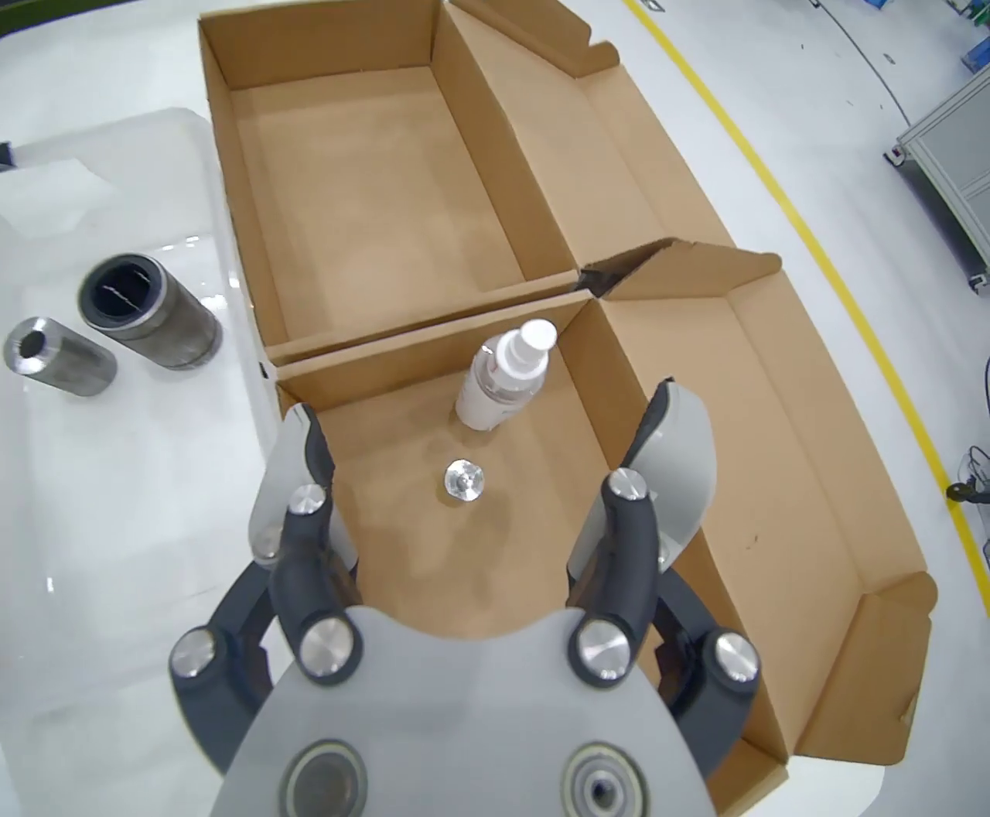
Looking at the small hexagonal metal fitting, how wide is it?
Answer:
3.0 cm
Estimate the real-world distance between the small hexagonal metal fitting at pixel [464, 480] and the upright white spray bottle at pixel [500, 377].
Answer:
10.9 cm
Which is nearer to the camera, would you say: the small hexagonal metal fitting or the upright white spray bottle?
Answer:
the upright white spray bottle
